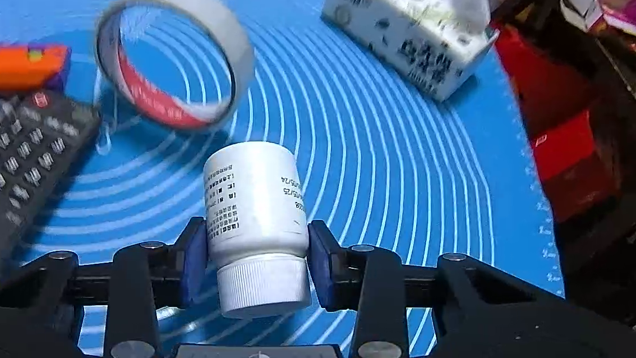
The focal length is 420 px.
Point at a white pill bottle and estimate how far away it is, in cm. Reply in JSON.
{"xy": [252, 206], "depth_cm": 12.4}
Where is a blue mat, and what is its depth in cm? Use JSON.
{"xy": [374, 145], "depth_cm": 26.3}
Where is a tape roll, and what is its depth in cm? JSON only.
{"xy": [171, 52], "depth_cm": 28.1}
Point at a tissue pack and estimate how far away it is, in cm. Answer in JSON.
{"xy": [413, 32], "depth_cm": 29.9}
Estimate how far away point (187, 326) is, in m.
0.162
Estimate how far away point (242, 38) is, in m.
0.195
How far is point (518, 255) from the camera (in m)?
0.226
